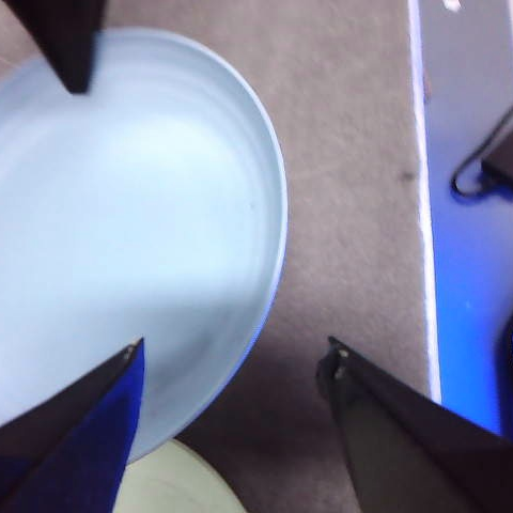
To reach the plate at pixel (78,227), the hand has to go left.
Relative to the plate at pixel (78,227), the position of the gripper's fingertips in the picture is lower.
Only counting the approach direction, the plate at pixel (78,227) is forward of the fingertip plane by 11.8 cm.
